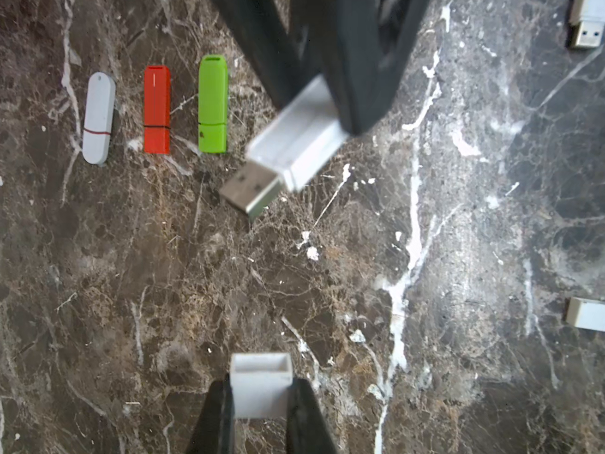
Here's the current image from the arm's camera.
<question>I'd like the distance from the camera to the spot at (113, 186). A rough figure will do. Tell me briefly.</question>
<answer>The depth is 22 cm.</answer>
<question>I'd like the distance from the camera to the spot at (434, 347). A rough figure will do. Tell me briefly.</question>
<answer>The depth is 23 cm.</answer>
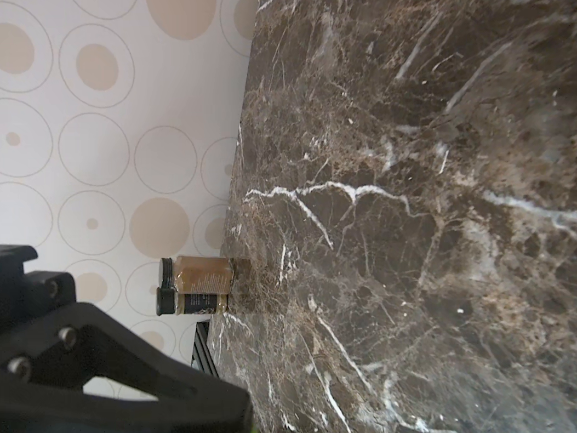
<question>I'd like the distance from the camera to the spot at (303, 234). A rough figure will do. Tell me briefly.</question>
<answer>The depth is 37 cm.</answer>
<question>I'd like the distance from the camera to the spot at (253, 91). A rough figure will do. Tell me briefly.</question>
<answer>The depth is 52 cm.</answer>
